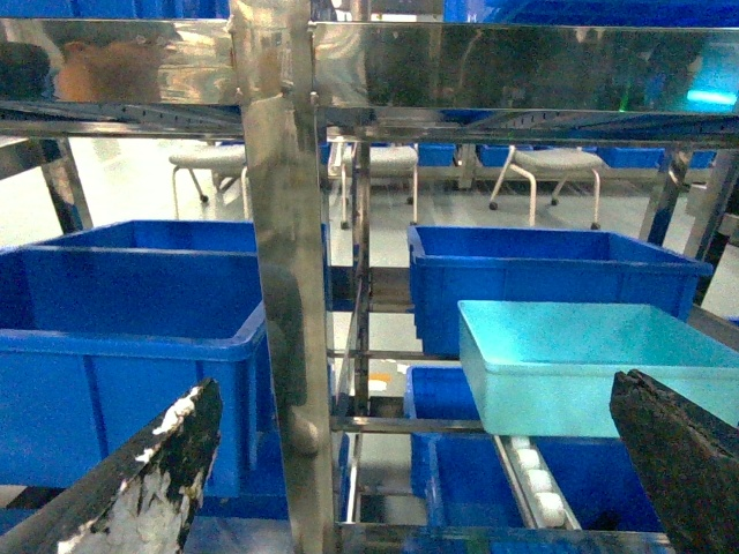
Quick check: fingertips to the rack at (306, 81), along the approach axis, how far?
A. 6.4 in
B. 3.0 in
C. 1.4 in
A

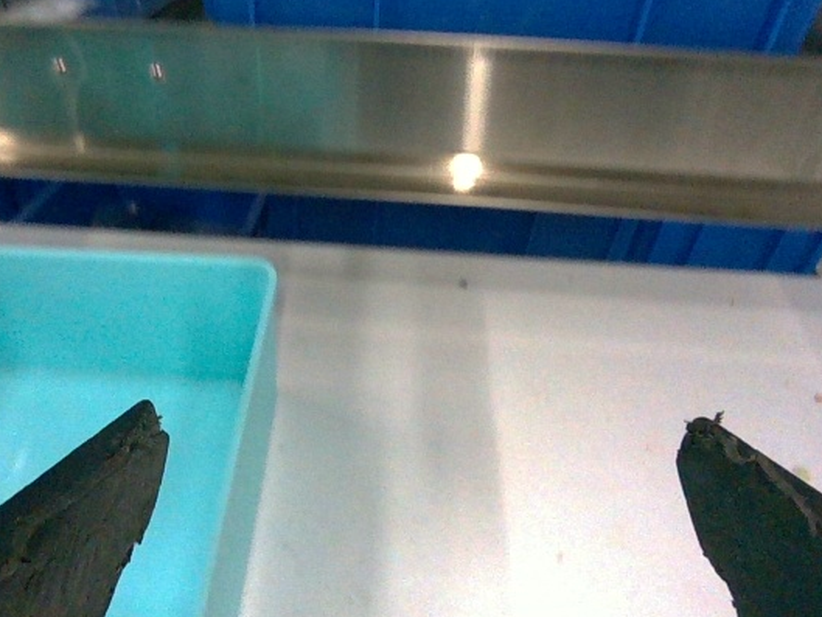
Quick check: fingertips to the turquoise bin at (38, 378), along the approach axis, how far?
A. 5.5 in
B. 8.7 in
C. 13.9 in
B

